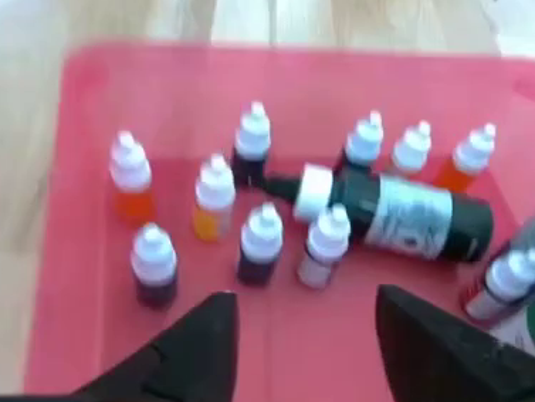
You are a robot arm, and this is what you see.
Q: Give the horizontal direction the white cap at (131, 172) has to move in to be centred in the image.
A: right
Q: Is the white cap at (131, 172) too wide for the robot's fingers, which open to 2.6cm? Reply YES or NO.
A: NO
